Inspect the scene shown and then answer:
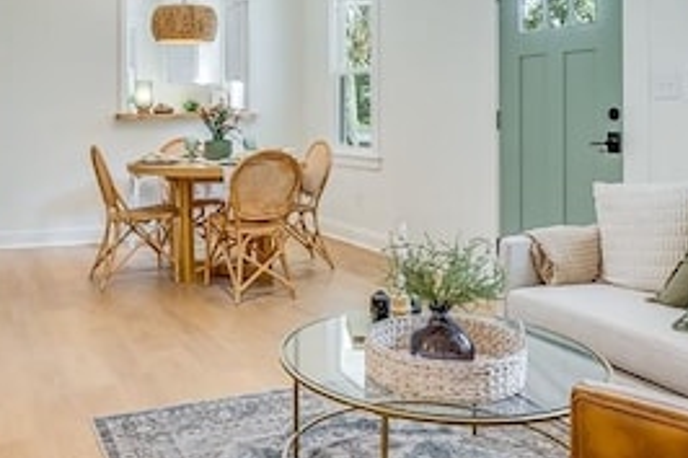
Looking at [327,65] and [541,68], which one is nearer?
[541,68]

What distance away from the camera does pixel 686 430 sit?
50.2 inches

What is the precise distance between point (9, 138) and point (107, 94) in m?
0.85

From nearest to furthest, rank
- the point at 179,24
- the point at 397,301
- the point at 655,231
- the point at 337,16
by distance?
the point at 397,301 < the point at 655,231 < the point at 179,24 < the point at 337,16

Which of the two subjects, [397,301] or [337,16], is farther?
[337,16]

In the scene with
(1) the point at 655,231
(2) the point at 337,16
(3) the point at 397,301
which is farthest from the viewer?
(2) the point at 337,16

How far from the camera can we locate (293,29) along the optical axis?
673 centimetres

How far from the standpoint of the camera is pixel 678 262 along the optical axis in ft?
9.25

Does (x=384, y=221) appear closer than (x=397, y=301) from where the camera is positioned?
No

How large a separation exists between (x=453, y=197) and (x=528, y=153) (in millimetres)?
754

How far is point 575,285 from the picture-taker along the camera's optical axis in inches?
117

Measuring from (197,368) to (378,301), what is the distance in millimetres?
1178

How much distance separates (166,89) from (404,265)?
4.86 metres

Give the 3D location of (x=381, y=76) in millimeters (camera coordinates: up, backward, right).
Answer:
(1159, -5643, 266)

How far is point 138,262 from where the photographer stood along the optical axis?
5427mm

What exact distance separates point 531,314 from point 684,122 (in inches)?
49.8

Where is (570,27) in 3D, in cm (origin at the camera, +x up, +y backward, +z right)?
(107, -400, 117)

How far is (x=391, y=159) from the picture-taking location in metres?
5.61

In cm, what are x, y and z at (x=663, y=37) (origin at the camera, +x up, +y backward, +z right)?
(87, -348, 141)

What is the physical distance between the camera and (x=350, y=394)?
1.91 metres

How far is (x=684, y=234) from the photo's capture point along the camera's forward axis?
2.86 m

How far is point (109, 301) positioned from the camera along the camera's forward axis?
4.32 m

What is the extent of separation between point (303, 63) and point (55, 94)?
2216 millimetres
